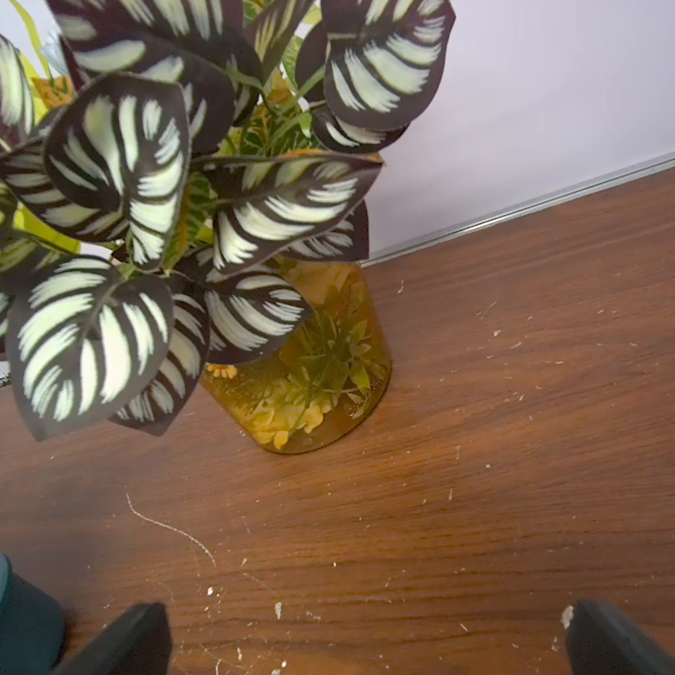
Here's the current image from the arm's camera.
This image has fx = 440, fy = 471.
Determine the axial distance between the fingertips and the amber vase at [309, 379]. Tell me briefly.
Close to 223 millimeters.
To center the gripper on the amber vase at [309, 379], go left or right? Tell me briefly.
Pretty sure it's left.
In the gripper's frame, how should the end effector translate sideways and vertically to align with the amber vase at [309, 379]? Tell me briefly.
Go 34 millimeters left and 54 millimeters down.
